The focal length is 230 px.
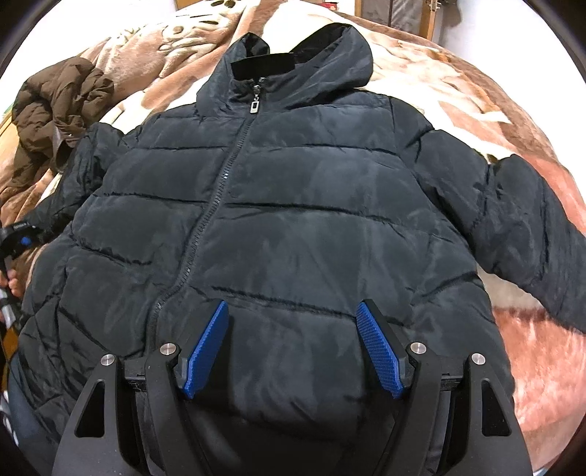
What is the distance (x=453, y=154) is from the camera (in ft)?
0.588

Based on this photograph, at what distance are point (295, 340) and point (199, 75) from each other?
628mm

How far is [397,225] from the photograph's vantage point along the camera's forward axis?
0.158 m

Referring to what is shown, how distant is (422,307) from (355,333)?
4.9 centimetres

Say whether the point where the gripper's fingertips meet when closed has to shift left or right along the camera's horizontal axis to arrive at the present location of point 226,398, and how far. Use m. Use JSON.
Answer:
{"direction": "left", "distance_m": 0.038}

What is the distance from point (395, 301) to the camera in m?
0.127

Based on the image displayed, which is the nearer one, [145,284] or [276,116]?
[145,284]

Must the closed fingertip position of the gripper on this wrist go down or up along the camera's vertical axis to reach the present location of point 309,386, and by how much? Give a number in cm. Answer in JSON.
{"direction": "down", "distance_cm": 3.8}

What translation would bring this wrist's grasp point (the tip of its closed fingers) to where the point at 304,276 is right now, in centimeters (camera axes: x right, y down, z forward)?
(0.7, -1.7, 1.2)

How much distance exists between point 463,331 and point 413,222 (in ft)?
0.304

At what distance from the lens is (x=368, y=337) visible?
0.323 ft

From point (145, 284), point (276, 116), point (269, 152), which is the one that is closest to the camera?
point (145, 284)

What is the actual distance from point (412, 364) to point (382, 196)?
0.452 feet

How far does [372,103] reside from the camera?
0.721ft

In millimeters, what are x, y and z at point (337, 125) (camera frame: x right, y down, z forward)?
(48, -128, 212)

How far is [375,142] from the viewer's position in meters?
0.202

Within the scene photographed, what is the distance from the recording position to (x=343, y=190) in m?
0.175

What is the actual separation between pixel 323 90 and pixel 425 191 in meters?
0.167

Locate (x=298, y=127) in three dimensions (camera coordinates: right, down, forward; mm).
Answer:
(7, -128, 220)

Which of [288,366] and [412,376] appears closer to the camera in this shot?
[412,376]

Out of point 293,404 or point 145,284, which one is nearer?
point 293,404

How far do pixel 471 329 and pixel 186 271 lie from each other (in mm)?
206

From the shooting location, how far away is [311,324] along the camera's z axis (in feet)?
0.404

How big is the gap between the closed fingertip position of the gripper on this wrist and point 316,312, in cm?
1.3

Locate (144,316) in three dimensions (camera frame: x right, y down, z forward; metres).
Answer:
(-0.107, 0.051, 0.133)

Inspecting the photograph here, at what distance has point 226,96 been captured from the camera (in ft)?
0.889

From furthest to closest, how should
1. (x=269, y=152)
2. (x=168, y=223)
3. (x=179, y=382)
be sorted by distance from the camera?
(x=269, y=152)
(x=168, y=223)
(x=179, y=382)
